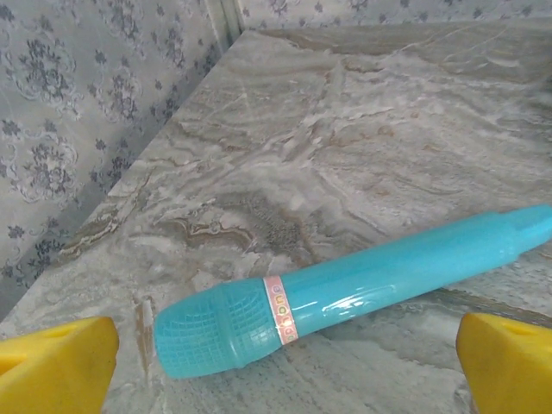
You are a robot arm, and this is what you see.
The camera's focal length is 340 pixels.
Compute the depth of the spot at pixel (179, 305) in camera coordinates. Use mm. Roughly is fine.
177 millimetres
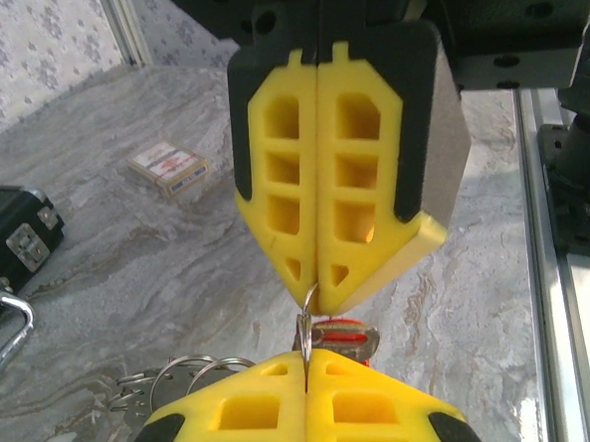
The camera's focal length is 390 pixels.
Compute the depth of the spot at pixel (491, 155) in camera coordinates. Use mm. Roughly is fine.
431 millimetres
